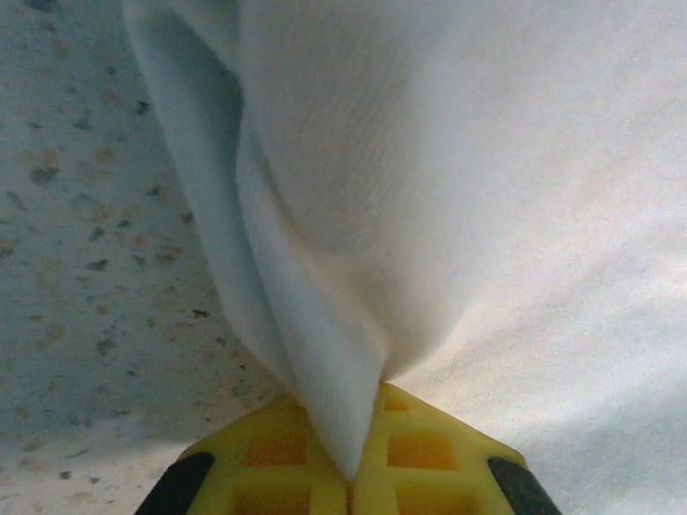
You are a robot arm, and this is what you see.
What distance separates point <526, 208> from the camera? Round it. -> About 0.09 metres.
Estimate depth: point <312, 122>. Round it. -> About 0.07 metres.
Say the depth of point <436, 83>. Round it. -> About 0.07 metres.
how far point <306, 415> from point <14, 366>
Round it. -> About 0.05 metres.
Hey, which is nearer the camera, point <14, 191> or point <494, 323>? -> Point <14, 191>.
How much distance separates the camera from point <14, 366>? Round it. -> About 0.07 metres.
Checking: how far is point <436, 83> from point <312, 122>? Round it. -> About 0.02 metres.
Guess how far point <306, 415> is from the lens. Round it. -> About 0.08 metres.
